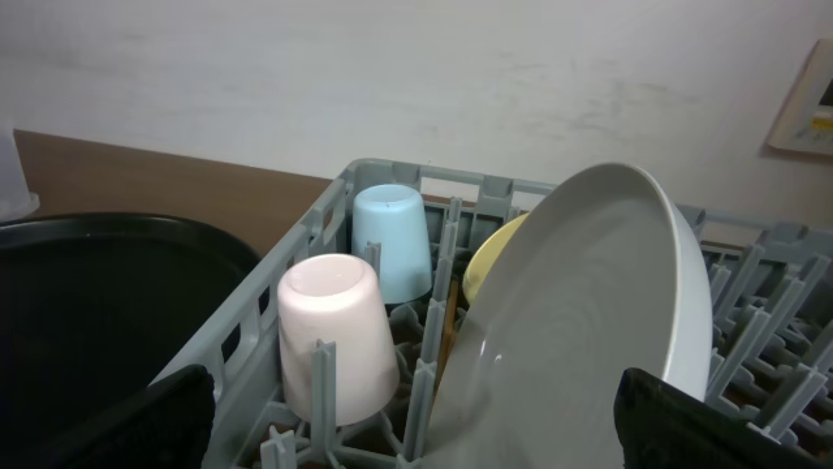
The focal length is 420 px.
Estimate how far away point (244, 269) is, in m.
0.413
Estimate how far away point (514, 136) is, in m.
0.577
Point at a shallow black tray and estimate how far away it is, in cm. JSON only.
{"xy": [117, 279], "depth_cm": 38.6}
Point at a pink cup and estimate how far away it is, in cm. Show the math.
Location: (331, 306)
Edges: (323, 256), (347, 424)
Apparent size = √((347 − 323)² + (424 − 256)²) = 170 px
True size ≈ 10.1 cm
Distance = focal length × true size ÷ apparent size = 420 × 10.1 ÷ 170 = 25.0 cm
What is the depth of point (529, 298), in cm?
25.3
